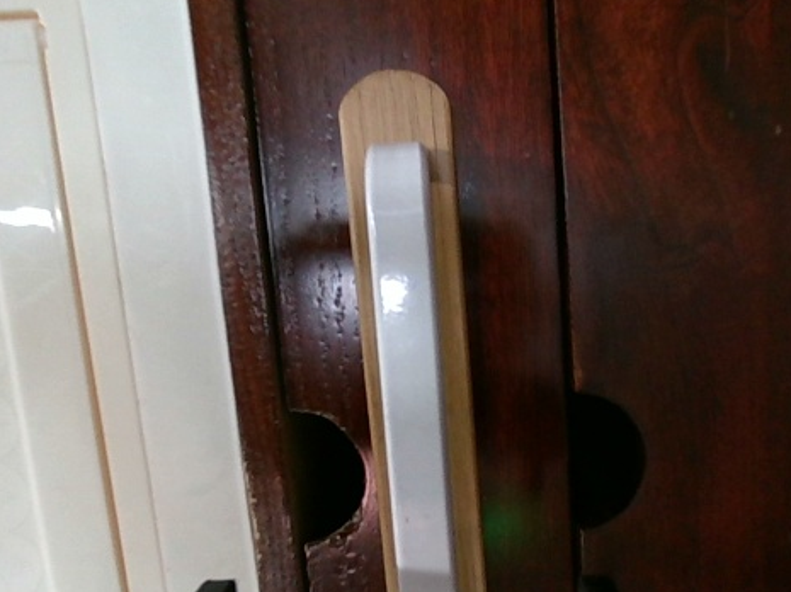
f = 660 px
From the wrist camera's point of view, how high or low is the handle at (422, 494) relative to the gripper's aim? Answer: 18 mm up
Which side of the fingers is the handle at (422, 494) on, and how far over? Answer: 5 mm right
